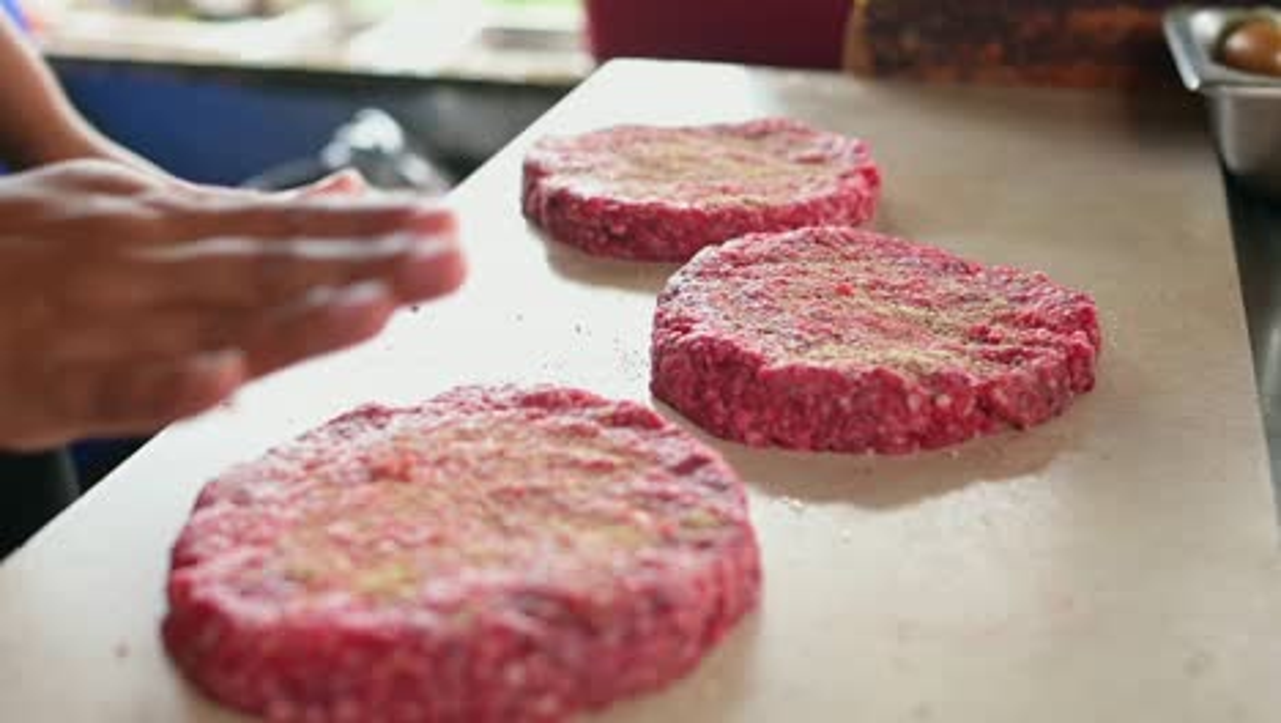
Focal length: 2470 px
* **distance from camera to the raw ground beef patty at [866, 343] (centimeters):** 66.6
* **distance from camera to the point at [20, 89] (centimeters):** 76.4
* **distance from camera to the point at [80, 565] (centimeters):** 60.2
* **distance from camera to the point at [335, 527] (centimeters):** 58.8
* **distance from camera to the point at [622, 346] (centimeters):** 69.8
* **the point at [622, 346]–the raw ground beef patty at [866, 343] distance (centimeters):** 7.3
